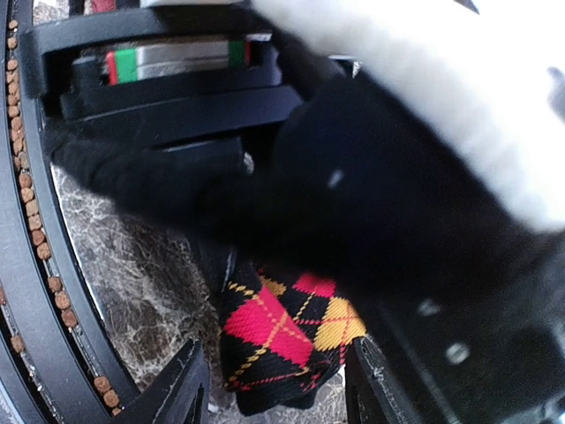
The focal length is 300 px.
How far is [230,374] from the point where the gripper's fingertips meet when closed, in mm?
16

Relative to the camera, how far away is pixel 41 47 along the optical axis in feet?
0.116

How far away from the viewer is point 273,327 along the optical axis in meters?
0.108

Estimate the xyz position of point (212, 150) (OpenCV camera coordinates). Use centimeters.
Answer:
(-1.4, -1.4, 6.6)

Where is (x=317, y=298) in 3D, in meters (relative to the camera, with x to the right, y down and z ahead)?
(0.026, 0.052, 0.176)

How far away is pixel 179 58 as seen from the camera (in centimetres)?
5.2

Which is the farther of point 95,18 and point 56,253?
point 56,253

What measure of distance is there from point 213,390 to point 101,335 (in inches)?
2.40

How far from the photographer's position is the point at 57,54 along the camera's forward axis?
0.038m

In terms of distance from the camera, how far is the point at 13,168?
0.111 metres

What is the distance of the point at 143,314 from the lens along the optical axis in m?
0.127

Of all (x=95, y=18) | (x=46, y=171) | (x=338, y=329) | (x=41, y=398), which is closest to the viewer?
(x=95, y=18)

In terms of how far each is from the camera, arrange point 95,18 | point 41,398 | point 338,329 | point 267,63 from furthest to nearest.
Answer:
point 338,329 → point 41,398 → point 267,63 → point 95,18

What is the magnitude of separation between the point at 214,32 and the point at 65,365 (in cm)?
13.9

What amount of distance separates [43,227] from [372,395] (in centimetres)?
14.6

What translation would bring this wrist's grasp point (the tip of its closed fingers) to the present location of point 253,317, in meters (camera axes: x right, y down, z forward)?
(-0.008, -0.014, 0.010)

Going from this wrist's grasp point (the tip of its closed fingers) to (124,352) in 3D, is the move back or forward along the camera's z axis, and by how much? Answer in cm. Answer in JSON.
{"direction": "forward", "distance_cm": 2.3}

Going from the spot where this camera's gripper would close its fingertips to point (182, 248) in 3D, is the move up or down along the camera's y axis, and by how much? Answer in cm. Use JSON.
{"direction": "up", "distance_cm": 3.3}

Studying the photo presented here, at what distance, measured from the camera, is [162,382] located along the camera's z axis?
0.067m

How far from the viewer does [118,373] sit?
0.365 ft

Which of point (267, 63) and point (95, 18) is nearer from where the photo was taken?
point (95, 18)

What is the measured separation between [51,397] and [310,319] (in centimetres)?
14.5

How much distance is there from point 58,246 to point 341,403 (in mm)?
188

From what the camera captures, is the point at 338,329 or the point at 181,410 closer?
the point at 181,410

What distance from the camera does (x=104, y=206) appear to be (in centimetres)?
13.2

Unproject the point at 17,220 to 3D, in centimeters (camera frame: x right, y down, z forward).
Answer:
(-11.9, 0.4, 10.5)

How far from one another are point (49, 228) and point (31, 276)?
2.4cm
